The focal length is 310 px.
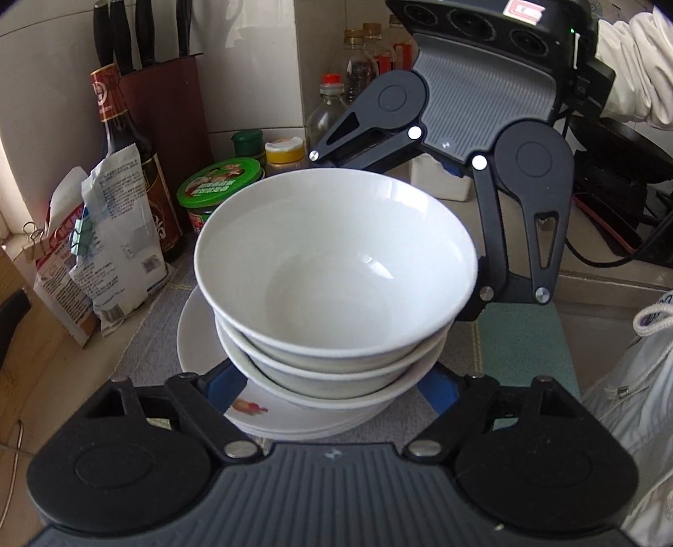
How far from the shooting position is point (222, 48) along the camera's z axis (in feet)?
0.99

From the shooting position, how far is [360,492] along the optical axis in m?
0.05

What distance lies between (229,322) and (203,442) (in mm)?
37

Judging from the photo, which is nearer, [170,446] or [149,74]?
[170,446]

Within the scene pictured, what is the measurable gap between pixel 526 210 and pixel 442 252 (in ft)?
0.14

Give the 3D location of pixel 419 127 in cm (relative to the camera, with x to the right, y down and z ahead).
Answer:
(4.5, -8.0, 14.4)

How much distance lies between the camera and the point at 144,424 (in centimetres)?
6.1

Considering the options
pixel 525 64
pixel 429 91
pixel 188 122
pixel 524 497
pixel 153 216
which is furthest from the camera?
pixel 188 122

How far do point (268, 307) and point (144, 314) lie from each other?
0.22 m

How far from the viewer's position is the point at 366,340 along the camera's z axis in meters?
0.13

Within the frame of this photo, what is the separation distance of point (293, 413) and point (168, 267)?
0.23 meters

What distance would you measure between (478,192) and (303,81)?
30.6 centimetres

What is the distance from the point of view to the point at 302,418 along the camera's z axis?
174 millimetres

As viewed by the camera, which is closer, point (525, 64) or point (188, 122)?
point (525, 64)

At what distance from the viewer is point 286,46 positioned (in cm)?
29.4

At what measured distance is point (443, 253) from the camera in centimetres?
12.9

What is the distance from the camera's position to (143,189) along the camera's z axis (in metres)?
0.26

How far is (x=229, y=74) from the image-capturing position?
0.33 m

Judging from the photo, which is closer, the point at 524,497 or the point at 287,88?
the point at 524,497

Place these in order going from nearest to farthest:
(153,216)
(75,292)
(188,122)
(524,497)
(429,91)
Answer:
(524,497), (429,91), (75,292), (153,216), (188,122)

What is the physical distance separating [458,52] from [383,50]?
1.307ft

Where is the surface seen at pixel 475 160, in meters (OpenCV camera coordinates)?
(0.067, -0.058, 0.129)

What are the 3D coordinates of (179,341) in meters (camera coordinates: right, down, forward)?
(-0.109, 0.041, 0.201)
